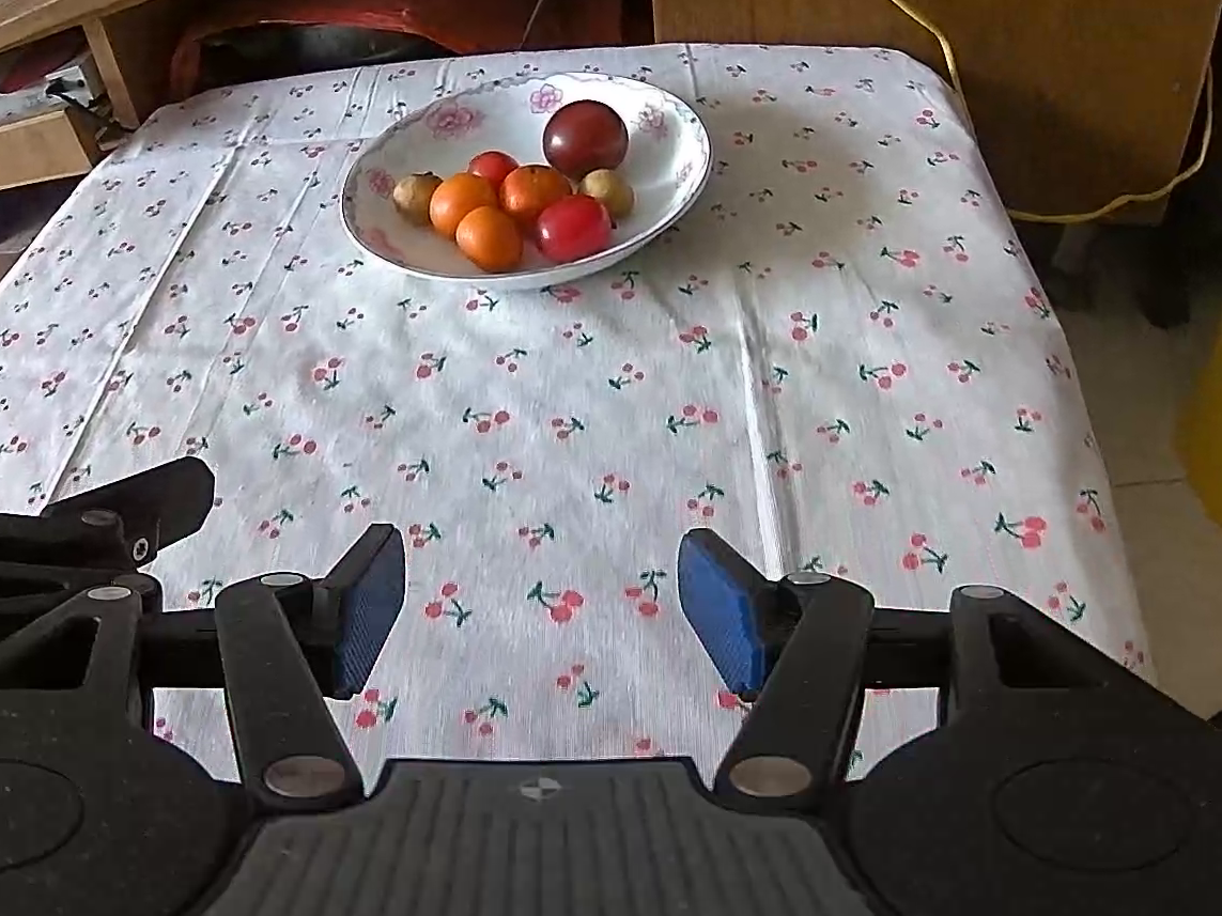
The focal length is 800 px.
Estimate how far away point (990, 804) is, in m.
0.047
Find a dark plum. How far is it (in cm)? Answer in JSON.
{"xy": [586, 139], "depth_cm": 38.0}
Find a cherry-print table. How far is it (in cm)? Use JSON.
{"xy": [540, 412], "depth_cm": 30.9}
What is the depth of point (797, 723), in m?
0.064
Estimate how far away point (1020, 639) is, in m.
0.073
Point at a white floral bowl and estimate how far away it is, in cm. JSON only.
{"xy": [679, 139], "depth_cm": 38.6}
